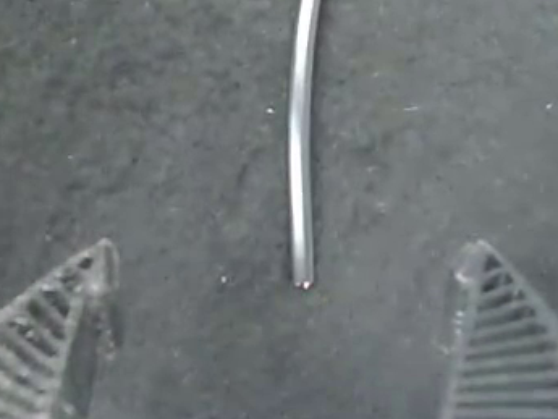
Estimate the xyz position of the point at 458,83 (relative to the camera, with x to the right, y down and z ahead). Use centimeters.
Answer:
(4.0, -2.8, 17.0)

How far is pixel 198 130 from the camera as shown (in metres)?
0.160

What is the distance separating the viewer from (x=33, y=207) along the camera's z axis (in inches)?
6.05

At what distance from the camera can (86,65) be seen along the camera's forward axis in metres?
0.158

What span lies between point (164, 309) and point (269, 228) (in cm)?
2.8

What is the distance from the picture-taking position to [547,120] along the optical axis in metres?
0.171

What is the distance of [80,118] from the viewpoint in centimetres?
15.7

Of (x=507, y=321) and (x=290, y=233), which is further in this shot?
(x=290, y=233)

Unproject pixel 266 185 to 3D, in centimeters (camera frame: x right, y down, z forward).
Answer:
(-0.3, -0.5, 16.1)

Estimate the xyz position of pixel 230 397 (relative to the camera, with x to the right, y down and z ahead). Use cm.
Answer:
(-1.0, 3.9, 15.5)

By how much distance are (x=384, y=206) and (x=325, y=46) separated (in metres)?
0.038

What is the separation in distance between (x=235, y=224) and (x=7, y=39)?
6.5 cm

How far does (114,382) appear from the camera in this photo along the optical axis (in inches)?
5.99

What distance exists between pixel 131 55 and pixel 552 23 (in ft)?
0.314

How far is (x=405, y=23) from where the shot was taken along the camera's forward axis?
0.170 m

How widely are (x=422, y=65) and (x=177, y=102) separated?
0.183ft

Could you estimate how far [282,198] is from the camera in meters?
0.161

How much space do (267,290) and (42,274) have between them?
0.158ft

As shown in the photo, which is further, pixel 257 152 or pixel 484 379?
pixel 257 152

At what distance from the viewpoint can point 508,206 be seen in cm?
16.8
